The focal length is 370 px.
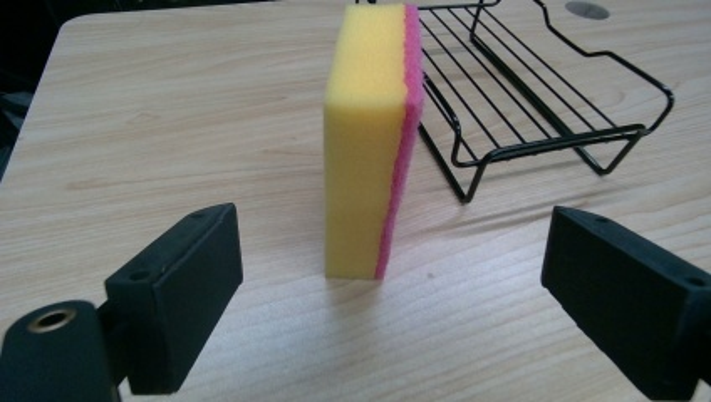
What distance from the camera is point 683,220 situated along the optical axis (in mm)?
227

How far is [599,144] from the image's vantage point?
268 mm

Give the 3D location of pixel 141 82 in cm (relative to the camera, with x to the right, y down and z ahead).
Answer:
(-17.0, -9.4, 28.7)

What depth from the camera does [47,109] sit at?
26.0 centimetres

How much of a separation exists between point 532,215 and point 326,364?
15.1 centimetres

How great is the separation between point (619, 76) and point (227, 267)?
390 millimetres

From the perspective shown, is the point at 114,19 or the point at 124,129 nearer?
the point at 124,129

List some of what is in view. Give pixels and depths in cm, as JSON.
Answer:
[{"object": "sponge", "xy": [369, 143], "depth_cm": 11.7}]

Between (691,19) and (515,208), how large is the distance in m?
0.410

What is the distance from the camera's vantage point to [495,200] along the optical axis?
230 mm

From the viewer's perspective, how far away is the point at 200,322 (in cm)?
7.7

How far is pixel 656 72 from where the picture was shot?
1.113 feet

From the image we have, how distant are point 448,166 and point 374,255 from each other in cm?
10.0

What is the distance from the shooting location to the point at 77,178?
222 millimetres

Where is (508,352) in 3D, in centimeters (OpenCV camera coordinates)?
(7.2, 7.1, 17.0)

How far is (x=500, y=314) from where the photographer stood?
182mm

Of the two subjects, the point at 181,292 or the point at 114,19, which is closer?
the point at 181,292

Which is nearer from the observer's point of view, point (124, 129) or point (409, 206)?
point (409, 206)
